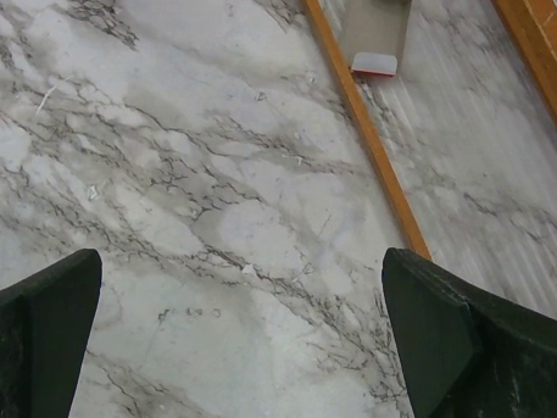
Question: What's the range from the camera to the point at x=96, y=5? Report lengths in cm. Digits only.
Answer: 36.5

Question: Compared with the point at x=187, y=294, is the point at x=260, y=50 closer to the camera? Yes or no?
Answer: no

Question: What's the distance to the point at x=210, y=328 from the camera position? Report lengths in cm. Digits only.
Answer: 32.8

